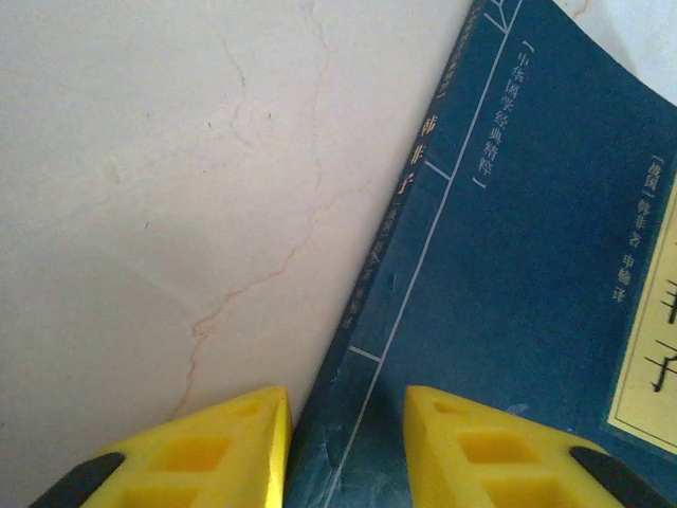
How far is the spot at x=60, y=114 from where the picture was taken? A rough figure will do.
Answer: Approx. 8 cm.
Let me check the distance from the spot at x=234, y=267 to the spot at x=276, y=255. A rough figure will do.
Answer: Approx. 1 cm.
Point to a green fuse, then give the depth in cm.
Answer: I can't tell, because I don't see any green fuse.
